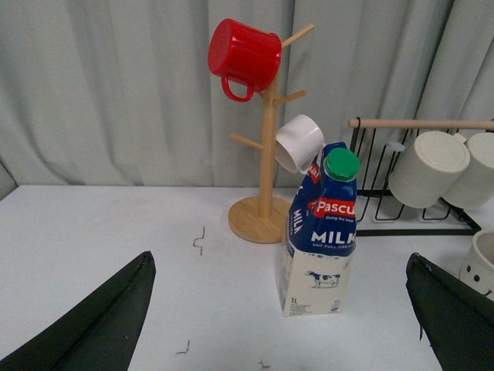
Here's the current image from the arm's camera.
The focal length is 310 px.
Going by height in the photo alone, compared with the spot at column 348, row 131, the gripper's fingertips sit lower.
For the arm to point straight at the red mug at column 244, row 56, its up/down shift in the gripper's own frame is 2.6 cm up.
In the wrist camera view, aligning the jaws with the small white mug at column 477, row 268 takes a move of 25.9 cm right and 18.7 cm down.
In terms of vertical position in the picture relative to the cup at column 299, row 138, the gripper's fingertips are further down.
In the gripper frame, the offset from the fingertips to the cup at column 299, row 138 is 7.1 cm right, 9.7 cm down and 36.7 cm forward.
